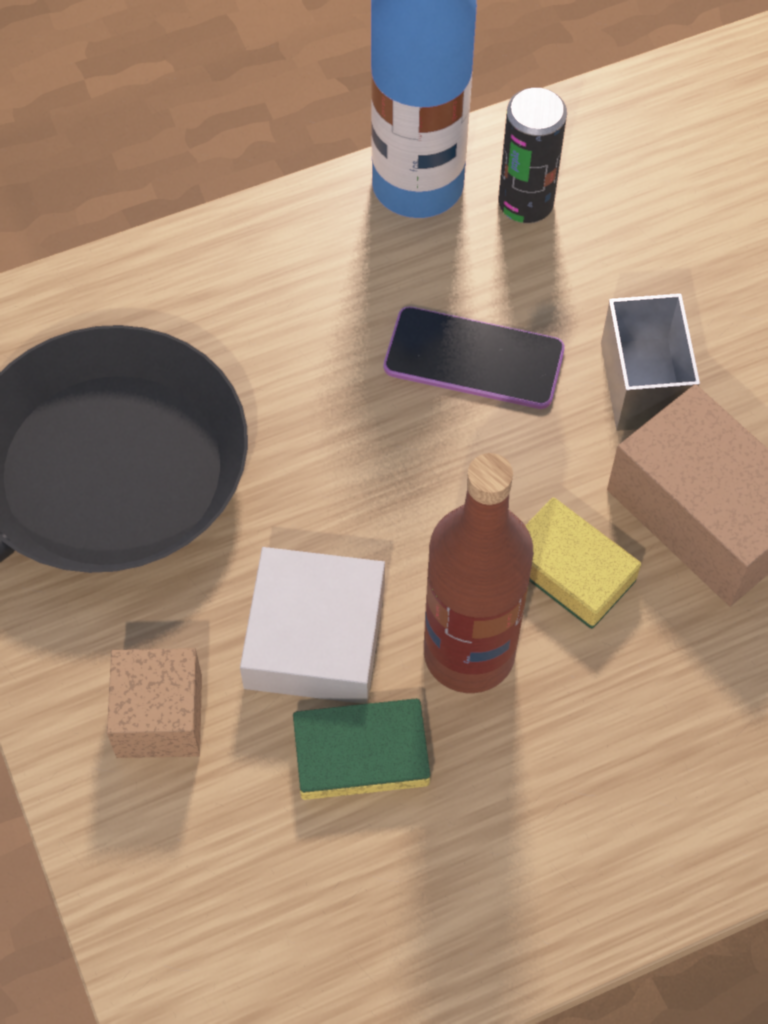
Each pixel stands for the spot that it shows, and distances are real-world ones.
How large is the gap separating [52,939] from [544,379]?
1101 millimetres

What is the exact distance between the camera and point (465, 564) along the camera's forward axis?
122.8 centimetres

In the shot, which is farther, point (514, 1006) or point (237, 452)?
point (237, 452)

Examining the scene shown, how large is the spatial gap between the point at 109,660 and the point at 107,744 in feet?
0.238

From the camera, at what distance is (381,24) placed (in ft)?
4.690

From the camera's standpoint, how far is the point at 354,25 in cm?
292.7

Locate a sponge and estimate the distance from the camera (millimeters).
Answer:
[578, 563], 1425 millimeters

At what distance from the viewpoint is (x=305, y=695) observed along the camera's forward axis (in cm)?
140.3

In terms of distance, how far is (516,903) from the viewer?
52.30 inches

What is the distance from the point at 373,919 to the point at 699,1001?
39.17 inches

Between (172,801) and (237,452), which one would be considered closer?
(172,801)

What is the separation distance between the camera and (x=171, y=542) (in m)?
1.466

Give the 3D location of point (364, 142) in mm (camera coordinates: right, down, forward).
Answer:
(-32, -597, 2811)

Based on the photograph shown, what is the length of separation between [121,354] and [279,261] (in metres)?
0.179

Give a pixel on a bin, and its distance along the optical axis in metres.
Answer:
[646,357], 1.554 metres

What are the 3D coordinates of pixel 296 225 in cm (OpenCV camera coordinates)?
(-8.2, -26.8, 162.4)

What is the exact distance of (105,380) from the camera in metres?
1.540

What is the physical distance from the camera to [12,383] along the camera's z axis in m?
1.504

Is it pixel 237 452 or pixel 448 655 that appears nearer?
pixel 448 655
